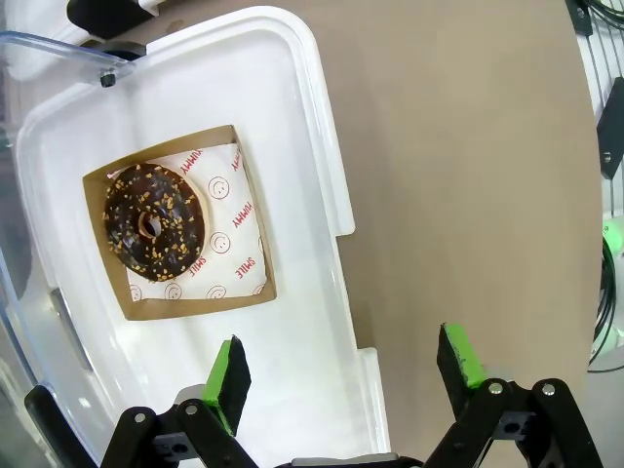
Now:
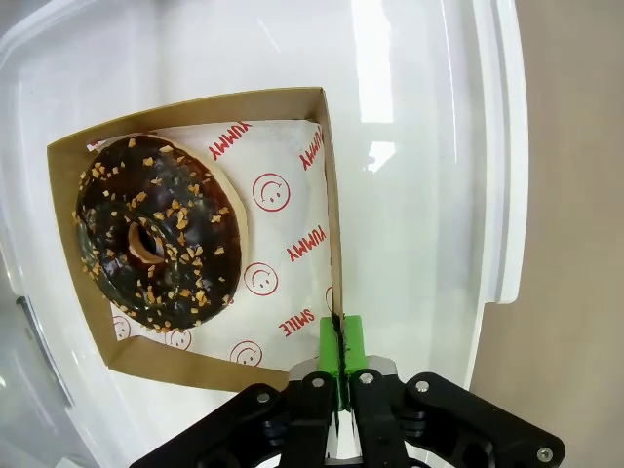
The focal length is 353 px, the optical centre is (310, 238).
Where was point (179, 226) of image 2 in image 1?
[168, 207]
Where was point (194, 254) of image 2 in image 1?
[177, 222]
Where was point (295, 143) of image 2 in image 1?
[228, 157]
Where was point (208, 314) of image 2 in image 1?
[189, 261]
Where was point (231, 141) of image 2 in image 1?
[193, 162]
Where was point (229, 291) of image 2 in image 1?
[199, 243]
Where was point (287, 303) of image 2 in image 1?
[237, 255]
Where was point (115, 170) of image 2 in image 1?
[130, 182]
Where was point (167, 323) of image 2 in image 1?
[165, 270]
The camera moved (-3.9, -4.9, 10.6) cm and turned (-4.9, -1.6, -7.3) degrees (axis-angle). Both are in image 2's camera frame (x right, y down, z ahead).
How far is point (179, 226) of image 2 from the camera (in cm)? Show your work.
In image 1: (168, 207)
Lens distortion: too large to triangulate
Depth ≈ 13.2 cm
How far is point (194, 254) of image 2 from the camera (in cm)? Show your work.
In image 1: (177, 222)
Lens distortion: too large to triangulate
Depth ≈ 13.5 cm
